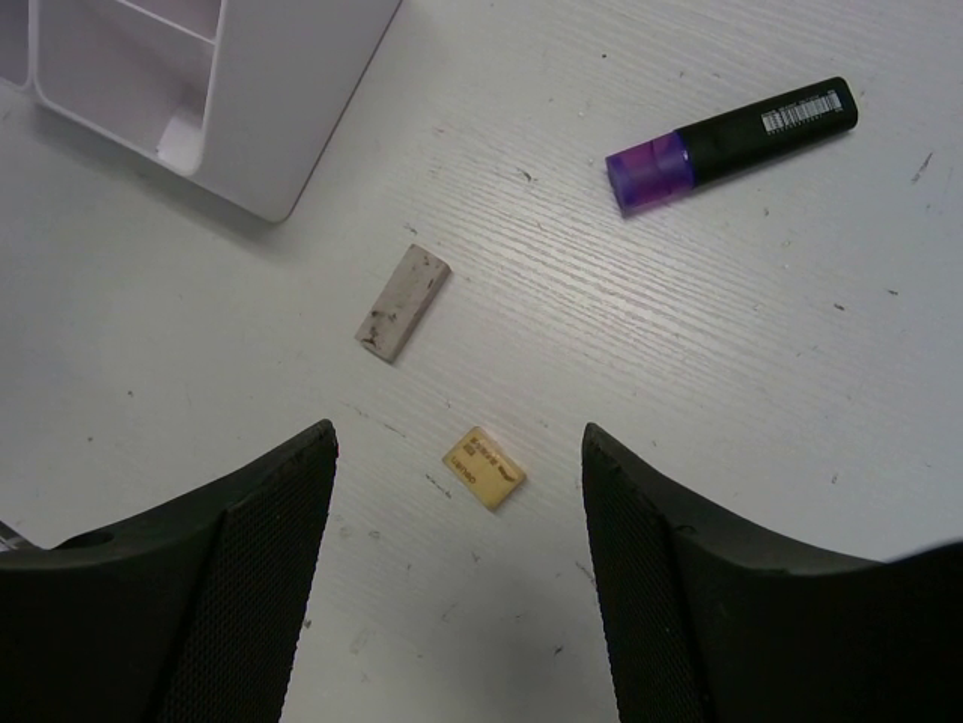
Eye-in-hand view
To fit around the tiny tan block at pixel (476, 460), the fingers should spread 22 millimetres.
A grasp on the purple-black marker requires a jaw opening of about 26 millimetres.
The tiny tan block at pixel (476, 460) and the purple-black marker at pixel (733, 142) are 178 millimetres apart.
The longest visible dimension of the purple-black marker is 106 millimetres.
Measured along its longest side, the tiny tan block at pixel (476, 460) is about 33 millimetres.
In this image, the depth of the tiny tan block at pixel (476, 460) is roughly 267 millimetres.
